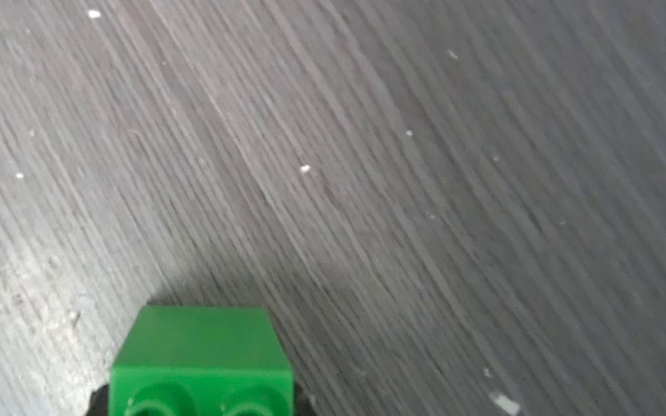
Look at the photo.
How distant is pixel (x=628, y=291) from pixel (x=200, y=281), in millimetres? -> 105
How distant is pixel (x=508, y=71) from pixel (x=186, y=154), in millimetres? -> 84
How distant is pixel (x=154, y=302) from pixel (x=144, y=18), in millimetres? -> 70
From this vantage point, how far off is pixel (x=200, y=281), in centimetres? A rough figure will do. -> 11
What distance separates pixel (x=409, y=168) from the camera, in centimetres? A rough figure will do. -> 12
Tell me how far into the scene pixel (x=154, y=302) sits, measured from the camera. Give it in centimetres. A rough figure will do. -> 11
